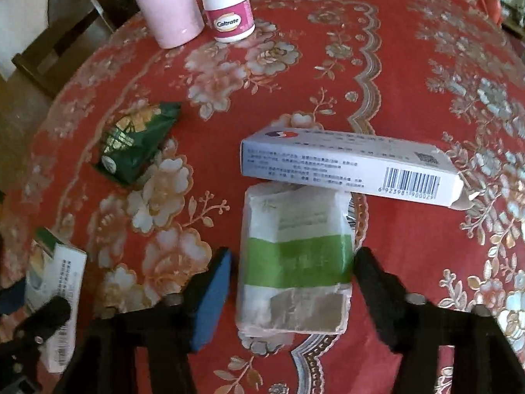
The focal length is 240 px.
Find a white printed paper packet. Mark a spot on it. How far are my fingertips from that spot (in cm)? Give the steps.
Where the fingertips would meet: at (291, 257), depth ≈ 12.9 cm
White printed paper packet: at (297, 253), depth ≈ 10.8 cm
Ahead = object depth - fingertip depth = 10.8 - 12.9 = -2.1 cm
Right of the fingertips ≈ 0.3 cm
Down from the fingertips ≈ -0.8 cm
Distance = √(ahead² + right² + down²) = √((-2.1)² + 0.3² + (-0.8)²) = 2.3 cm
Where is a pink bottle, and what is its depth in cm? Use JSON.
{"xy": [159, 6], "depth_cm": 18.2}
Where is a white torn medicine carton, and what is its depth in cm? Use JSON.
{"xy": [377, 165], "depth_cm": 10.3}
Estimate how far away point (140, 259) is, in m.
0.13
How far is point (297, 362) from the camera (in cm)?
10.3
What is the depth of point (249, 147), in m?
0.11
